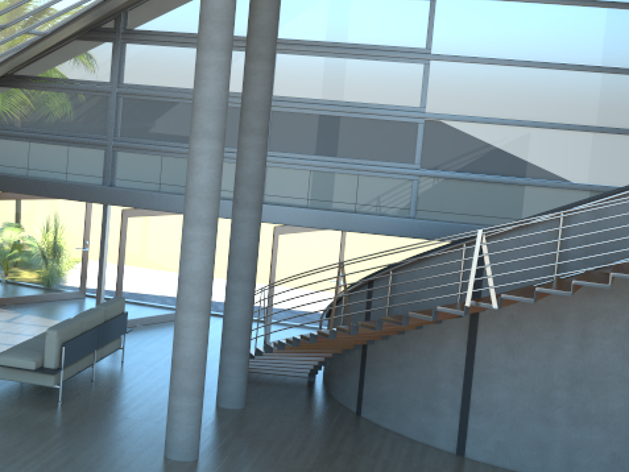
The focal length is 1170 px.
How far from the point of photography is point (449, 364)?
14.0m

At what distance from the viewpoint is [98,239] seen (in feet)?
96.3

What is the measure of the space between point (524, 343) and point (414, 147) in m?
5.52

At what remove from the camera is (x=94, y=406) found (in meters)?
14.3

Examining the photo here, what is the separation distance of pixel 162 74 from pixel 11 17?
3.28 metres

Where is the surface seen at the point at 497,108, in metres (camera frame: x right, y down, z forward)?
(2.76, -1.94, 18.11)

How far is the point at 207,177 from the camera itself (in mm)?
12223

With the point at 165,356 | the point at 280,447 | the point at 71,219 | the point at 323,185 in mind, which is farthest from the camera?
the point at 71,219

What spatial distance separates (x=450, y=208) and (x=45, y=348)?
7.03 metres

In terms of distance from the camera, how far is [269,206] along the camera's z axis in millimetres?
18309

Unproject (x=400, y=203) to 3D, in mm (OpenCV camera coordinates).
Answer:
(1309, -505, 18352)

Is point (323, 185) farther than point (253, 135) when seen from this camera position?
Yes

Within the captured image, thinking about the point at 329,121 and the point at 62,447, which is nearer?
the point at 62,447

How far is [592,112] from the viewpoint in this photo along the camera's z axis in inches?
713

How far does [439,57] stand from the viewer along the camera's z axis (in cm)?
1801

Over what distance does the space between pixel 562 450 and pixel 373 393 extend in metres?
2.56

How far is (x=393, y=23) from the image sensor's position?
1807 cm

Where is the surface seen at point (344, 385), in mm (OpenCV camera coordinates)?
(384, 1961, 15600)

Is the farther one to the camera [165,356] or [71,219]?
[71,219]

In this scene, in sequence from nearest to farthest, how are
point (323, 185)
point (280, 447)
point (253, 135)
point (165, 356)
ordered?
point (280, 447) < point (253, 135) < point (165, 356) < point (323, 185)

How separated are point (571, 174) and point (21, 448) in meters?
9.68

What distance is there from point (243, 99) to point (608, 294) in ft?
15.9

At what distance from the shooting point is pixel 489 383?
44.8ft
